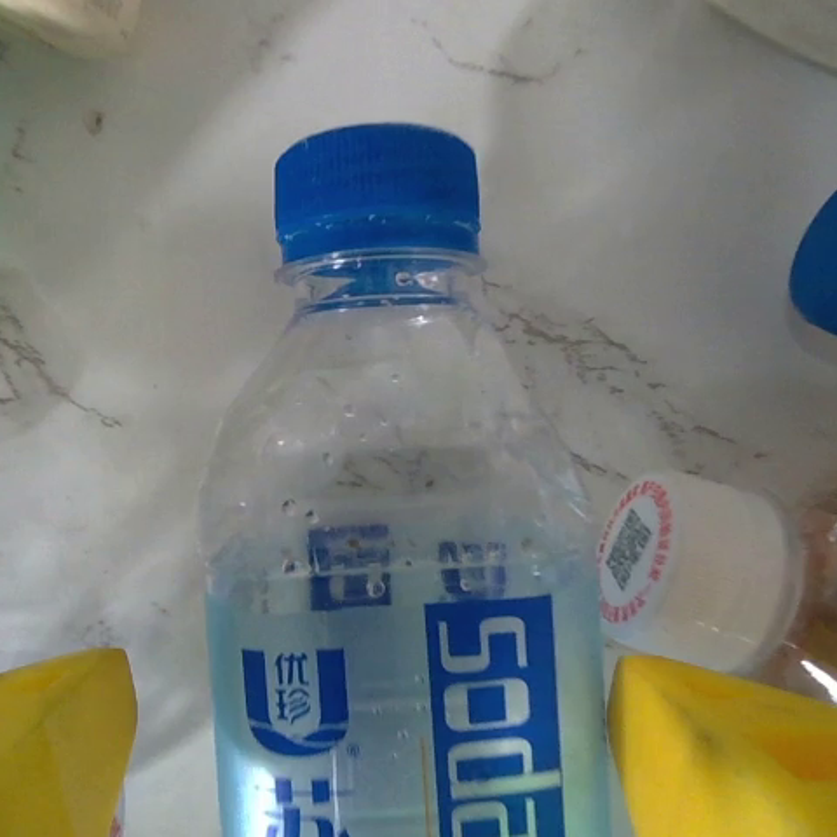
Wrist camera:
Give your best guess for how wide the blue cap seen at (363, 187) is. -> Around 1.7 cm
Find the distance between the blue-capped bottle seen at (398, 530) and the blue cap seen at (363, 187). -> Around 4.9 cm
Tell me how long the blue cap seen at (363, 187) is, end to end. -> Around 3.1 cm
